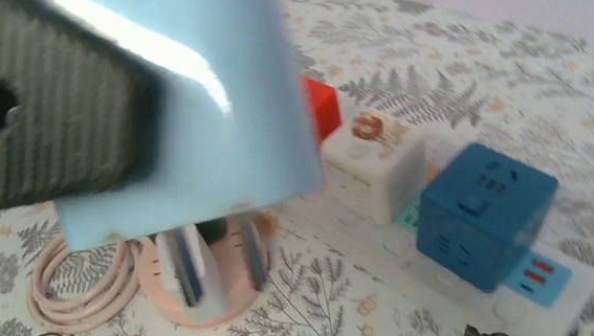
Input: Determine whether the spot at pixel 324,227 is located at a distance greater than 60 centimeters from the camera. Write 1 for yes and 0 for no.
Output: 0
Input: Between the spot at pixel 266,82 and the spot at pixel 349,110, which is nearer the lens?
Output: the spot at pixel 266,82
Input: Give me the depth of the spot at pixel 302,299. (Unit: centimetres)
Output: 33.7 centimeters
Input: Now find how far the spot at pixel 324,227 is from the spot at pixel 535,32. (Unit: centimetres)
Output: 35.5 centimeters
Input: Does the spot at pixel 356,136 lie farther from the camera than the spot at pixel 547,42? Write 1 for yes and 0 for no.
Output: 0
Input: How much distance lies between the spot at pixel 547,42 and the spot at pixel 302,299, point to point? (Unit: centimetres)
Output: 39.1 centimeters
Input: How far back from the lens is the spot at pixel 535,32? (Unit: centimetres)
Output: 51.8 centimeters
